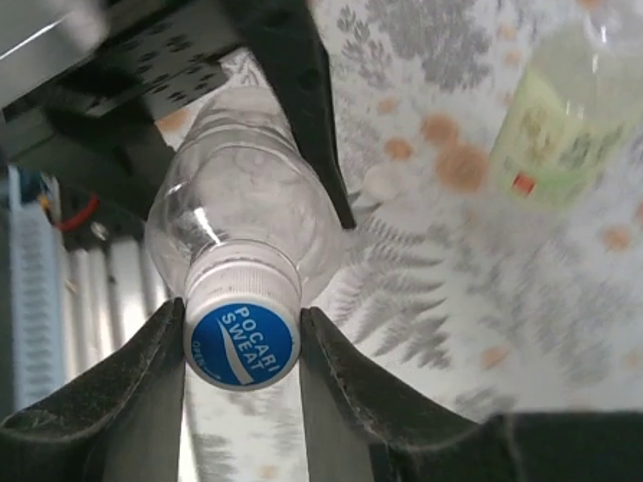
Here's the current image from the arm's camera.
If motion from the white bottle cap at (x=243, y=282)'s position to the yellowish bottle at (x=596, y=76)'s position continued one more equal step, would it end up to the right or left of the yellowish bottle at (x=596, y=76)? right
Of the statements the white bottle cap at (x=243, y=282) is nearer or the yellowish bottle at (x=596, y=76) is nearer, regarding closeness to the lens, which one holds? the white bottle cap is nearer
Is more or less of the yellowish bottle at (x=596, y=76) found on the photo's left half than on its right half? less
Is it false that the yellowish bottle at (x=596, y=76) is closer to the camera than the white bottle cap at (x=243, y=282)? yes
